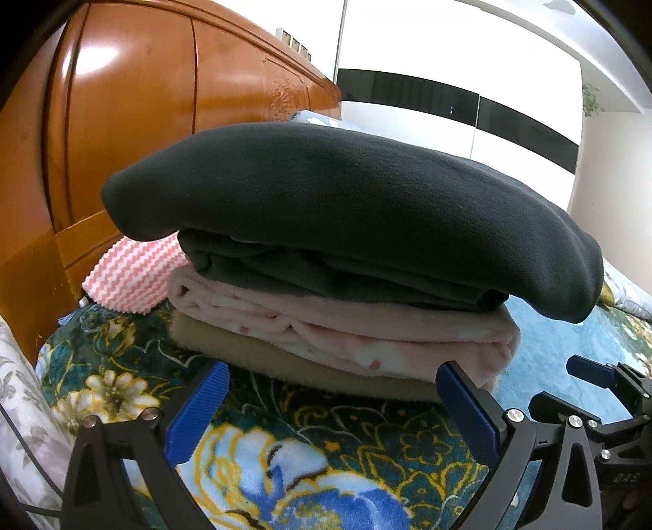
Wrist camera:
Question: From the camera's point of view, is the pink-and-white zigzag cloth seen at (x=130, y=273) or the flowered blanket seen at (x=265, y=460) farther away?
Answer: The pink-and-white zigzag cloth

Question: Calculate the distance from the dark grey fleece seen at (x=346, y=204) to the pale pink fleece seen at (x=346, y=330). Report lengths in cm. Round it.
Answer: 9cm

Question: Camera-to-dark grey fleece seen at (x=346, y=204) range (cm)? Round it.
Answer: 11cm

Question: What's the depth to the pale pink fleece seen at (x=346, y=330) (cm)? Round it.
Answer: 17cm

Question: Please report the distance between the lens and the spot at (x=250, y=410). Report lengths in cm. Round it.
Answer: 18cm

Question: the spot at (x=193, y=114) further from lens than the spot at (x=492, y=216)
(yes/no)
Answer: Yes

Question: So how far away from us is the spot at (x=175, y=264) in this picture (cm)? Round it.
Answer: 33cm

